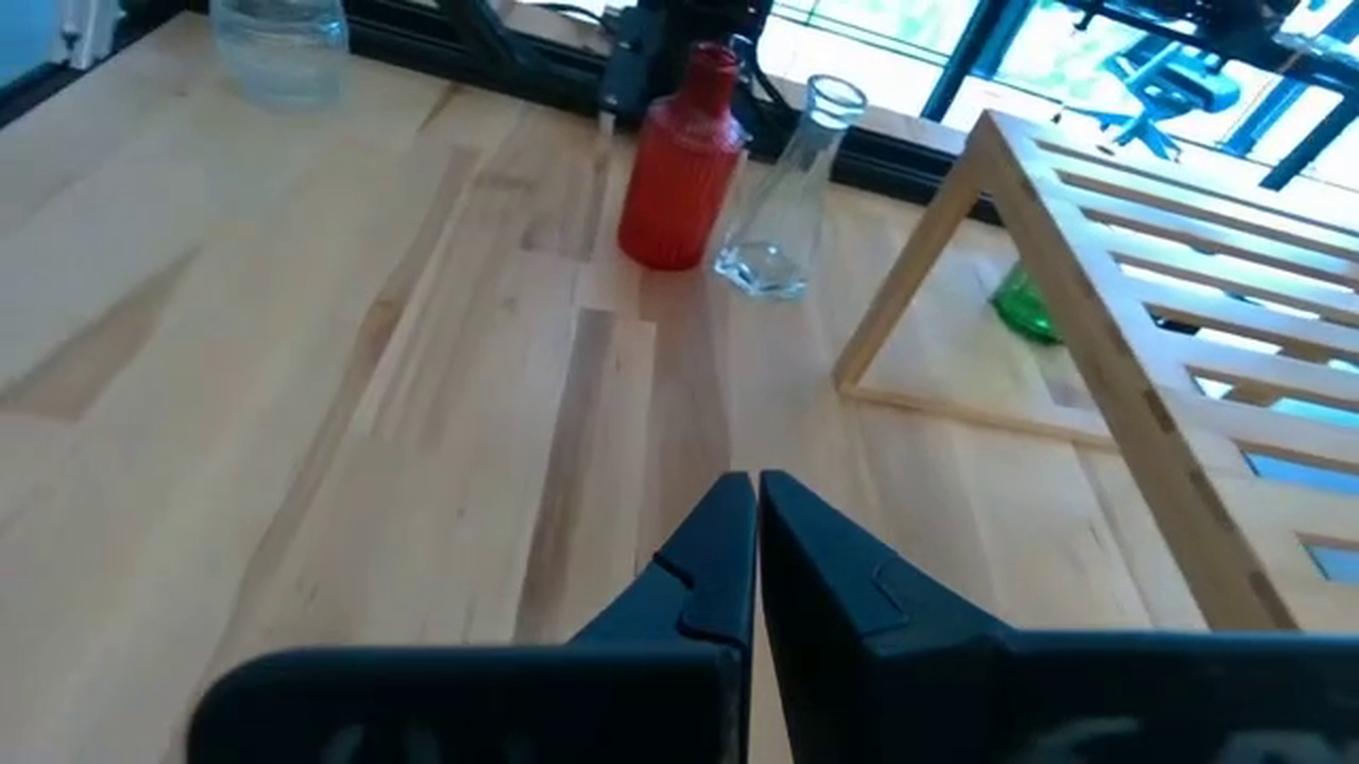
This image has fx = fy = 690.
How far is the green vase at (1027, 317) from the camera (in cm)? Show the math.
Physical span ≈ 5.2 cm
Opposite edges: (1005, 280), (1042, 342)
Span in pixels = √((1042 − 1005)² + (342 − 280)²) = 72 px
Distance from the camera = focal length × physical span ÷ span in pixels = 690 × 5.2 ÷ 72 = 49.8 cm
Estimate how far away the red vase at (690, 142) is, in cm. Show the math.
Physical span ≈ 13.2 cm
Opposite edges: (649, 267), (723, 45)
Span in pixels = √((723 − 649)² + (267 − 45)²) = 234 px
Distance from the camera = focal length × physical span ÷ span in pixels = 690 × 13.2 ÷ 234 = 38.9 cm
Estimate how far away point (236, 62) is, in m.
0.42
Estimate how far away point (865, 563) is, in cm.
7.3
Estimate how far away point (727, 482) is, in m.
0.10
